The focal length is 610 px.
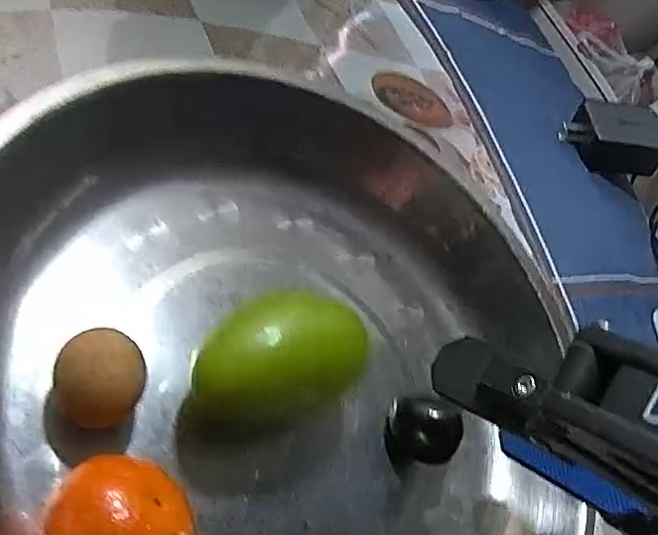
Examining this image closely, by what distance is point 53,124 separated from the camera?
0.160m

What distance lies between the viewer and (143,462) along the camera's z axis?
0.437ft

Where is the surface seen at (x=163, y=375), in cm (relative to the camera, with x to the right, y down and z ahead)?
(-4.8, 3.1, 17.1)

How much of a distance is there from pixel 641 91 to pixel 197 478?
624 mm

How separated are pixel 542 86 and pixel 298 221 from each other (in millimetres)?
314

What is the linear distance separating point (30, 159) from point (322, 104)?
0.108 metres

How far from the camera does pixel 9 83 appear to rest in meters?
0.193

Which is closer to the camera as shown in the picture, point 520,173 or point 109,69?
point 109,69

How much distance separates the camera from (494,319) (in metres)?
0.242

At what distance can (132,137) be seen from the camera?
187 millimetres

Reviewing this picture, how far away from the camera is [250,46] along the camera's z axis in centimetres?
27.0

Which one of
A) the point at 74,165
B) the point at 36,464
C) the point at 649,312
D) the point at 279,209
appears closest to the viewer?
the point at 36,464

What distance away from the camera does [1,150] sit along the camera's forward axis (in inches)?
5.70

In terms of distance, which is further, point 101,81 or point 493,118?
point 493,118

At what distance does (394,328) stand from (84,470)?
0.439 ft

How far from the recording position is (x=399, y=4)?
37.9cm

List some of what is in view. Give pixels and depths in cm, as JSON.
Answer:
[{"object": "wide steel bowl", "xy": [433, 173], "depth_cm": 24.0}, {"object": "mandarin", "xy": [121, 527], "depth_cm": 11.6}, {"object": "green mango", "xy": [280, 360], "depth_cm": 15.8}, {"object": "tan longan", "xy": [99, 379], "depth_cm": 13.9}]

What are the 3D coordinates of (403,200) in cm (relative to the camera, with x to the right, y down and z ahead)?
(3.0, -2.8, 24.3)
